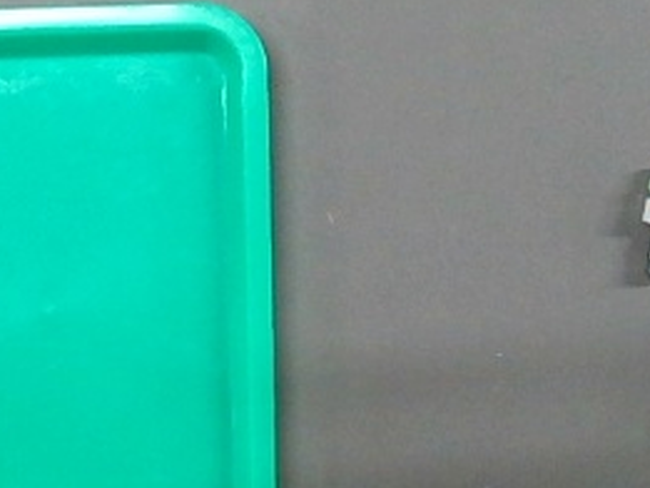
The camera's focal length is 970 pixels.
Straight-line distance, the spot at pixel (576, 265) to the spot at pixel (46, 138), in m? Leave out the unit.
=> 0.320
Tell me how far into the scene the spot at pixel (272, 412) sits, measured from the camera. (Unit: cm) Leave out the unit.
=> 55.7
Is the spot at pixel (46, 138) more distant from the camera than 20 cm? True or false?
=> true
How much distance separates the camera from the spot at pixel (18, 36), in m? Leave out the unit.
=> 0.527
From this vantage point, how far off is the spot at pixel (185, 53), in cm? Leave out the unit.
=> 55.0
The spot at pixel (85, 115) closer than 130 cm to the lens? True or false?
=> true
